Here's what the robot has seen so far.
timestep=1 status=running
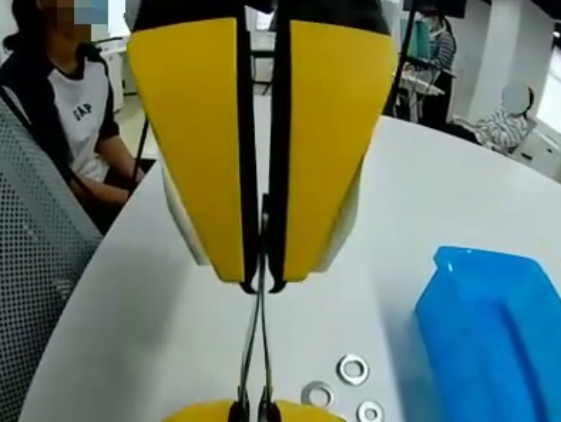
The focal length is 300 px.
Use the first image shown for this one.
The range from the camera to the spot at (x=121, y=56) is 290.5 cm.
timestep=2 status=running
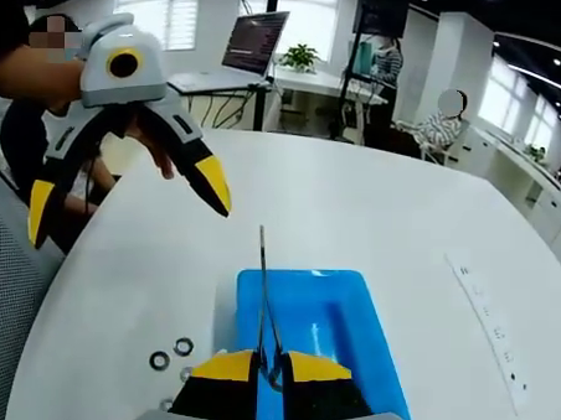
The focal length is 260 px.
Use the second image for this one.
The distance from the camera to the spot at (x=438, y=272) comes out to 34.6 cm.
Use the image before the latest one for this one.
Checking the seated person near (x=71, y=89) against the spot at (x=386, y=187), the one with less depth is the spot at (x=386, y=187).
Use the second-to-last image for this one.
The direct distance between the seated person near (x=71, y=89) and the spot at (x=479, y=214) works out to 80.2 cm.
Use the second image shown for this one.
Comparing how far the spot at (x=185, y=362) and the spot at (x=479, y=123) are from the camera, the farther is the spot at (x=479, y=123).
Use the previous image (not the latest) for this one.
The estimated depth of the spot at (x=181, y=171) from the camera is 4.7 cm.
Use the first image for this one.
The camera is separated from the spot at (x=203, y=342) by 15.4 cm.
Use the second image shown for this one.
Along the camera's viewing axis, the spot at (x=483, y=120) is 369.0 cm out.
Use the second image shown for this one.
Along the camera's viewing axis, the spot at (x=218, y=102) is 342.6 cm out.
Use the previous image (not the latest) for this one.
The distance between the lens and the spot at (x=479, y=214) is 34.0 cm.
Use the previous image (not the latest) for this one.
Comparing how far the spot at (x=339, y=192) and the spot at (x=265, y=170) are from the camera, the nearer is the spot at (x=339, y=192).
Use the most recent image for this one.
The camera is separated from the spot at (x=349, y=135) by 235.8 cm.
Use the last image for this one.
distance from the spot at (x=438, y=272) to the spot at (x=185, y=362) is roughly 36.7 cm
